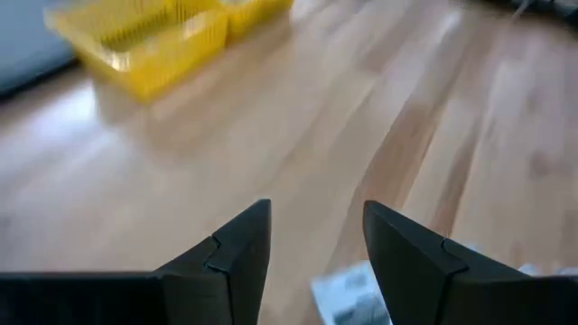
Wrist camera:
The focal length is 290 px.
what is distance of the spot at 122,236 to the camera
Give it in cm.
About 21.3 cm
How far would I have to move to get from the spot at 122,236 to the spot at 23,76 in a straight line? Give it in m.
About 0.210 m
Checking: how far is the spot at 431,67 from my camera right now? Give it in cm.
About 41.1 cm
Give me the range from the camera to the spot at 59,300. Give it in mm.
About 35 mm
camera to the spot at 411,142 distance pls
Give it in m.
About 0.313 m
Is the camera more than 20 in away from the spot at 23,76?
No
